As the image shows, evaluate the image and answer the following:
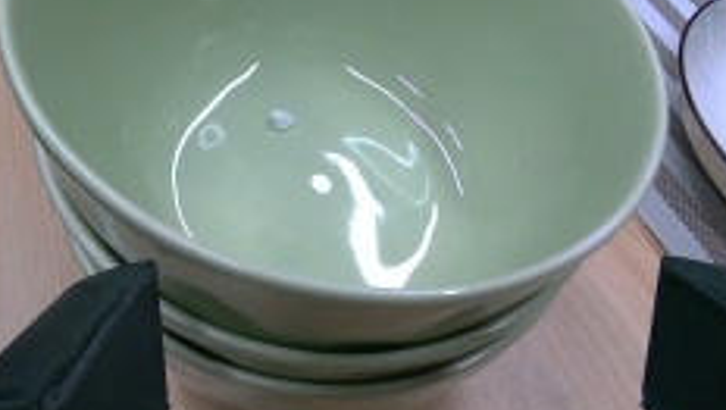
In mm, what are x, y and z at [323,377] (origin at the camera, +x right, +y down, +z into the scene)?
(-7, 32, 125)

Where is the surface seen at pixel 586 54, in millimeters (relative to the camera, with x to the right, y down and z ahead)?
(51, -34, 159)

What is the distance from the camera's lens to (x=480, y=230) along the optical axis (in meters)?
0.178

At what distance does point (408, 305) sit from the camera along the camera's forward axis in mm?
100

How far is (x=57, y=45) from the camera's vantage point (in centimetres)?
13.9

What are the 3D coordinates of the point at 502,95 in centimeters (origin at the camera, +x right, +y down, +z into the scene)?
(3.6, -2.8, 17.9)

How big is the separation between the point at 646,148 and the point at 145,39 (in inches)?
4.62

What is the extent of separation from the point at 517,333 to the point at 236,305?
6.2 cm

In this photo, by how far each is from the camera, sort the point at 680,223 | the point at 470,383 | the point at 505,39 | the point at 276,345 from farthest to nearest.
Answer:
the point at 680,223 → the point at 470,383 → the point at 505,39 → the point at 276,345

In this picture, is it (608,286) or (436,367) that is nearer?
(436,367)

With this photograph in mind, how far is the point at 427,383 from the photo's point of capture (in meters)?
0.132

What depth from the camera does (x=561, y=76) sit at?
0.165 metres

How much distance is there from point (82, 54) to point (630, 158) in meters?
0.116

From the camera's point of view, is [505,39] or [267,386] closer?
[267,386]

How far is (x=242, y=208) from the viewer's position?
182mm

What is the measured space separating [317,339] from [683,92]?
0.187 meters

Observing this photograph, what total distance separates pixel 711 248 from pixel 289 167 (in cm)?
15.6

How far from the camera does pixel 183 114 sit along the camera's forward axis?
0.182 metres

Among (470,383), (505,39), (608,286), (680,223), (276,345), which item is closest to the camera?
(276,345)

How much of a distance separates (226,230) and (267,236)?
1.1 centimetres

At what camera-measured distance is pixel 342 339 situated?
115 millimetres

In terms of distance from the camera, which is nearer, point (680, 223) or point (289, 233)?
point (289, 233)

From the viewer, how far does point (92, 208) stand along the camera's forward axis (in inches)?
4.08
